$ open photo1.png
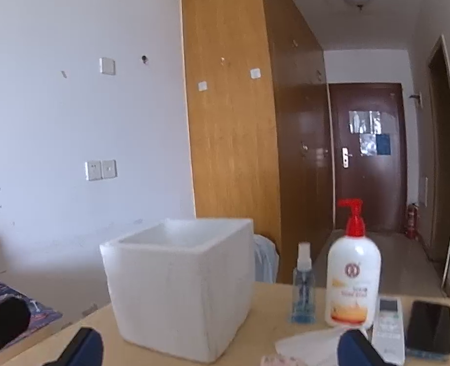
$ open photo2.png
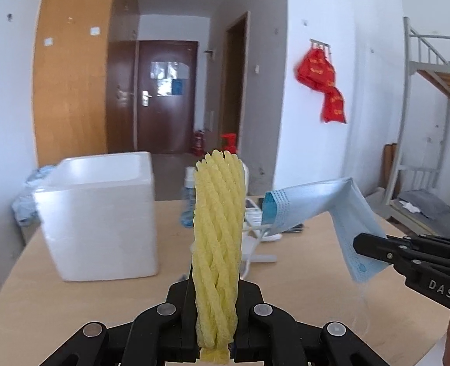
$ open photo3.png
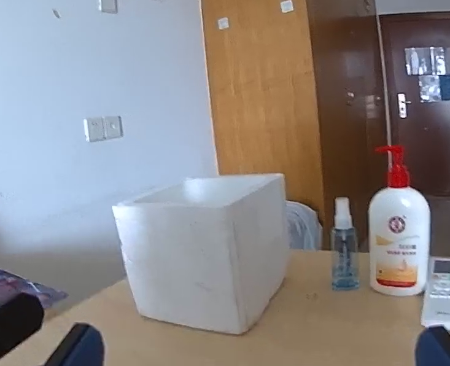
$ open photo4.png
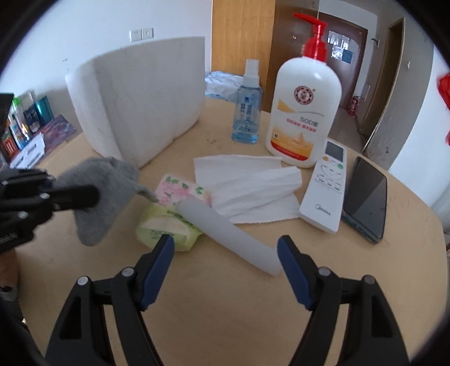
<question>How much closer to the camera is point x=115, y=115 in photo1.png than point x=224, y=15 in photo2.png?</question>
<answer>1.42 meters.</answer>
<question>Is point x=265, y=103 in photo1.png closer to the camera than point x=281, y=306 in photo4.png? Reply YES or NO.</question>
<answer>NO.</answer>
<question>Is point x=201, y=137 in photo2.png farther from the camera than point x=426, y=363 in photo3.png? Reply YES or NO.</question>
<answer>YES.</answer>
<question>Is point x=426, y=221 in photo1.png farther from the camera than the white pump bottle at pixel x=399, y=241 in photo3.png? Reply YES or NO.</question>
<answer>YES.</answer>
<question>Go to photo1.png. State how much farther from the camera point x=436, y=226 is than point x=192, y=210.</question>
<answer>0.45 meters.</answer>
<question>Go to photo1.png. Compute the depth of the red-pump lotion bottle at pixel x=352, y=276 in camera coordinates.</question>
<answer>0.38 meters.</answer>
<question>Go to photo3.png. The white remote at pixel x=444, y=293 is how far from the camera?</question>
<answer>0.40 meters.</answer>
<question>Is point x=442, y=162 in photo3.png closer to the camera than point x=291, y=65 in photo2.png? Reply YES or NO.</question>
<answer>NO.</answer>
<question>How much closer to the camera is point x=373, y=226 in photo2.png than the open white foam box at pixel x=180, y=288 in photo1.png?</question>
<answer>0.16 meters.</answer>
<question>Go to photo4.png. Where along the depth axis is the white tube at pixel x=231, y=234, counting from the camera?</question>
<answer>0.14 meters.</answer>
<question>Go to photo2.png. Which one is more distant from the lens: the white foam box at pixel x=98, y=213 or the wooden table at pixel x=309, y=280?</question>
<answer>The wooden table.</answer>
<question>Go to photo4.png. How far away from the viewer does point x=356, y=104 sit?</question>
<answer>2.35 meters.</answer>
